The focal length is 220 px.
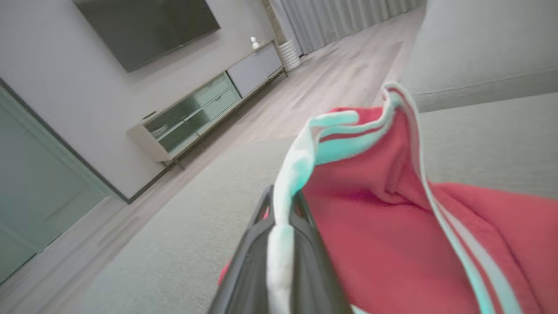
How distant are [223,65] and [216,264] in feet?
8.86

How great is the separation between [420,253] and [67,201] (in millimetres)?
2872

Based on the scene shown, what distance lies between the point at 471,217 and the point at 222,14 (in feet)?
10.23

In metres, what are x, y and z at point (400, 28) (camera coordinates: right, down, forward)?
(1.225, -1.475, 2.118)

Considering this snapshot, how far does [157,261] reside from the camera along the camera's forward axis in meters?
0.31

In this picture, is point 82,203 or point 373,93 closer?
point 373,93

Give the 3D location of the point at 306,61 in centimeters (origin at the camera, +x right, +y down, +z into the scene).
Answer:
(39.2, -162.7, 308.8)

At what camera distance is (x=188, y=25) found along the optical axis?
6.881 feet

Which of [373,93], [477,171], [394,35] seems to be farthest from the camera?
[394,35]

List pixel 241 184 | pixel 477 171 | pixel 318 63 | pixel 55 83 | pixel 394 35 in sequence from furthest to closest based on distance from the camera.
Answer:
pixel 318 63 → pixel 394 35 → pixel 55 83 → pixel 241 184 → pixel 477 171

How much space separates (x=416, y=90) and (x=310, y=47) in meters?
3.64

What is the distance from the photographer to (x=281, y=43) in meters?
3.02

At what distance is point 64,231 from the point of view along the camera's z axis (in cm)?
204.5

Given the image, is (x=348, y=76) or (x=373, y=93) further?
(x=348, y=76)

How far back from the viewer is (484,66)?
0.34 metres

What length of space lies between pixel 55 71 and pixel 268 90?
6.659ft

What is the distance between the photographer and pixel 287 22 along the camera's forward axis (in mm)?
3333

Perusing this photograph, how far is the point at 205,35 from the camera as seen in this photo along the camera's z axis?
2.24m

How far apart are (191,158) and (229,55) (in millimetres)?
1389

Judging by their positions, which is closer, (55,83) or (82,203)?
(55,83)

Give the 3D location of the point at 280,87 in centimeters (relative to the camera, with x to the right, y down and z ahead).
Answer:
(2.2, -102.8, 254.9)

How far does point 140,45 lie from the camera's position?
1.81m

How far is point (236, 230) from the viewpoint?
26.7 centimetres
